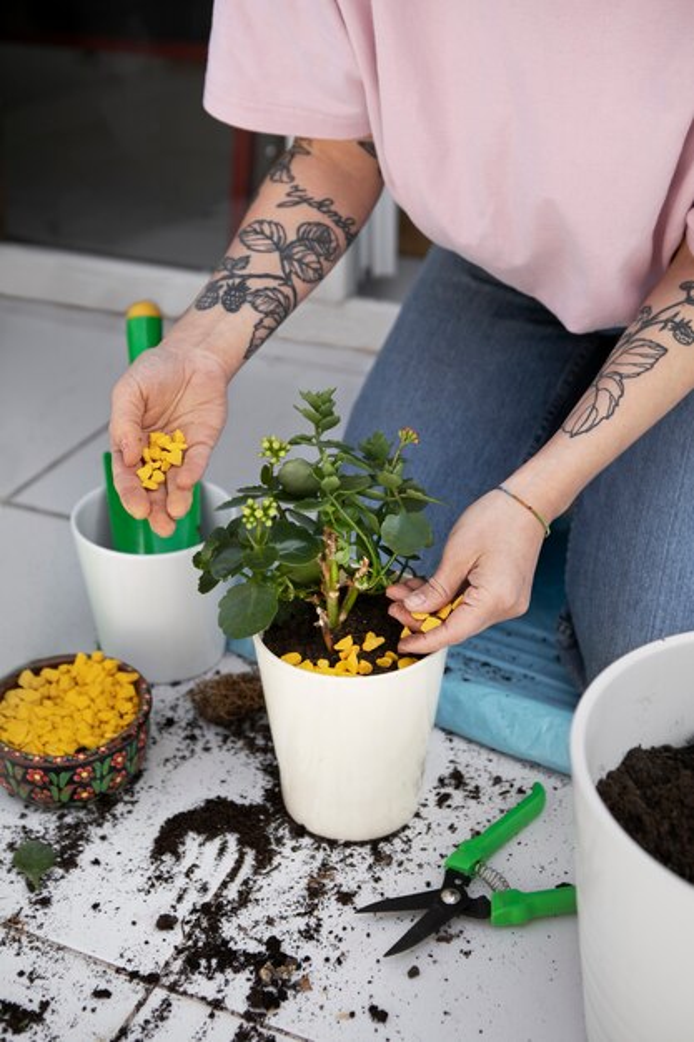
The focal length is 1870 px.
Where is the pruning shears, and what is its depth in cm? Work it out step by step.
Location: (465, 874)
Opposite edges: (386, 952), (545, 803)
Size in the image = √((545 - 386)² + (952 - 803)²) = 218 px
Physical size ≈ 16.9 cm
Depth = focal length · physical size / size in the image = 1870 · 16.9 / 218 = 145.0 cm
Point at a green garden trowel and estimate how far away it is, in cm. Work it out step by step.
Location: (117, 513)
Opposite edges: (140, 303), (150, 553)
Size in the image = √((150 - 140)² + (553 - 303)²) = 250 px
Physical size ≈ 22.5 cm
Depth = focal length · physical size / size in the image = 1870 · 22.5 / 250 = 168.3 cm
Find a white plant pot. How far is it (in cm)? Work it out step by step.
Location: (350, 743)
Opposite edges: (332, 676), (376, 838)
Size in the image = √((376 - 332)² + (838 - 676)²) = 168 px
Physical size ≈ 13.2 cm
Depth = focal length · physical size / size in the image = 1870 · 13.2 / 168 = 146.9 cm
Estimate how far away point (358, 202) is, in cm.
165.8
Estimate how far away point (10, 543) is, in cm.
192.3
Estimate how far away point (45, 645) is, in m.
1.76
